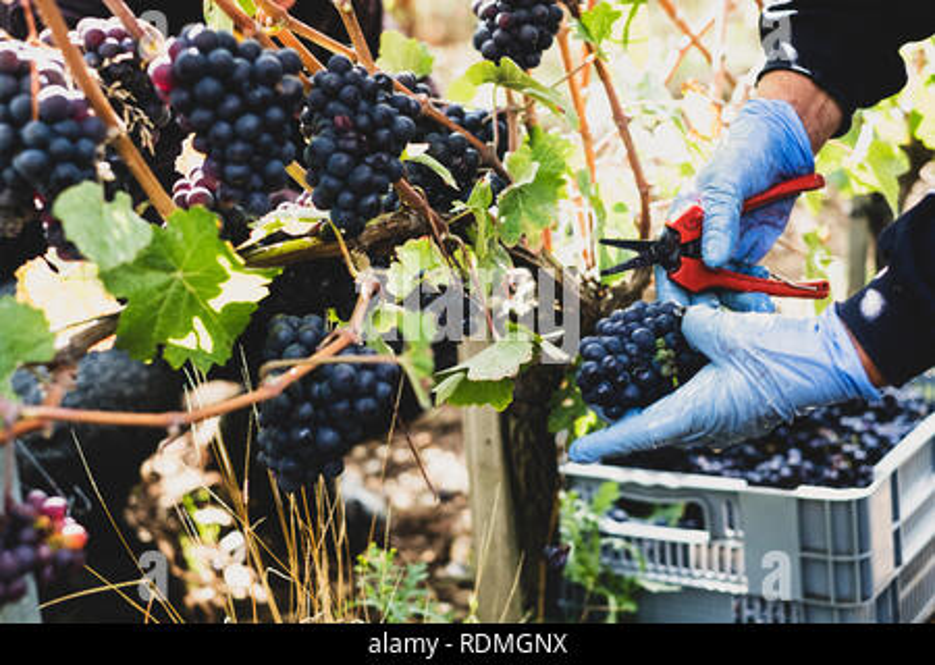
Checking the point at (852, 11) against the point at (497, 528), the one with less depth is the point at (852, 11).
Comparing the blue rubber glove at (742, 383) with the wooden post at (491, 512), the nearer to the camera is the blue rubber glove.
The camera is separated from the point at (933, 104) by one hundred thirty-one centimetres.
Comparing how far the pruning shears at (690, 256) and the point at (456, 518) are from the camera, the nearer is the pruning shears at (690, 256).
